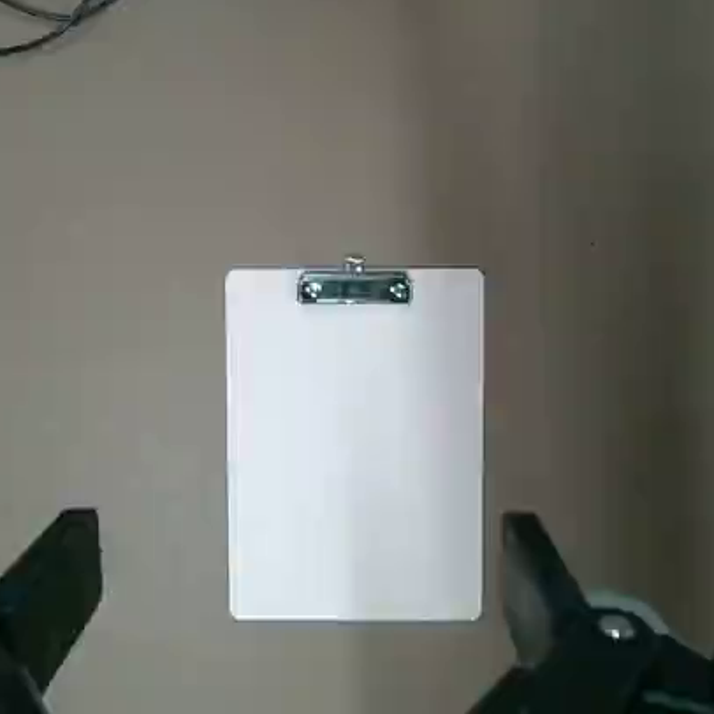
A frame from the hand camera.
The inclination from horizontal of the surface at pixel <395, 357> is 0 degrees.
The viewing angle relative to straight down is 6 degrees.
